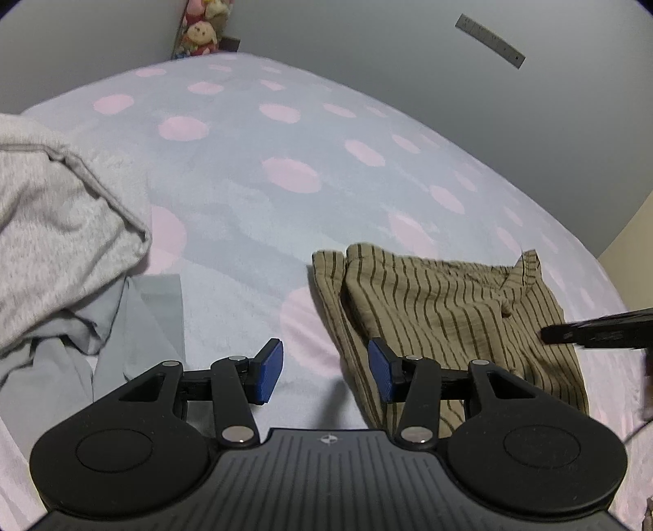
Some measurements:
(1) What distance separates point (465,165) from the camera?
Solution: 71.3 cm
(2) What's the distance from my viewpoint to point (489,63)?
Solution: 113.7 cm
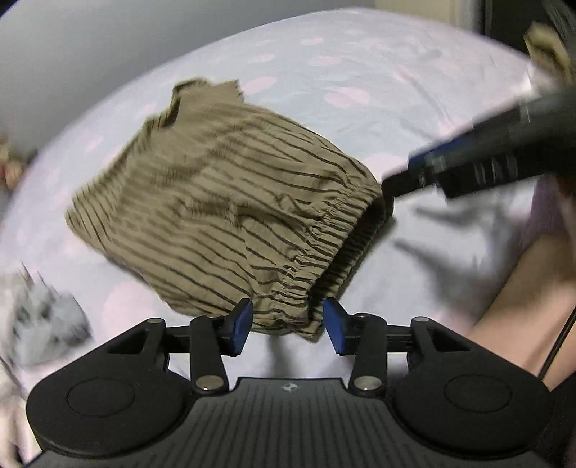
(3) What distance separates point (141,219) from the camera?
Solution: 23.4 cm
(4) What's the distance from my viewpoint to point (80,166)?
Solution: 41.9 cm
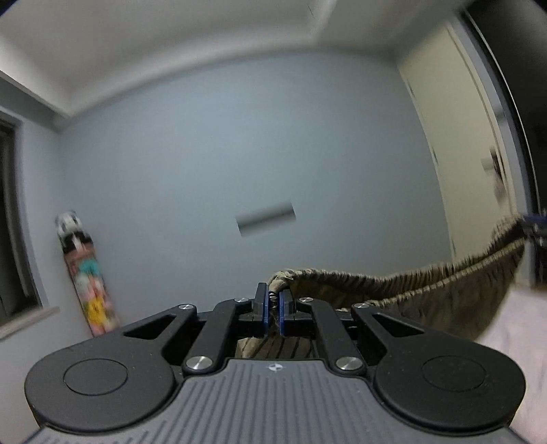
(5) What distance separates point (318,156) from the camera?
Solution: 175.8 cm
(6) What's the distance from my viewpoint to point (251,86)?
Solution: 173.2 cm
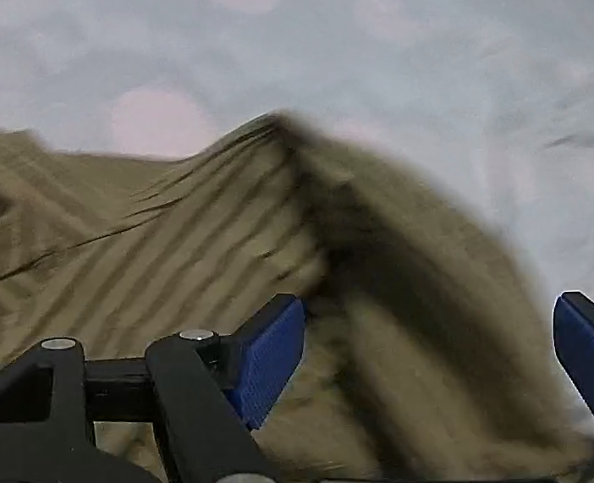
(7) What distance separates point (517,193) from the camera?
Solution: 48.8 cm
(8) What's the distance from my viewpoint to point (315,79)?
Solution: 44.5 cm
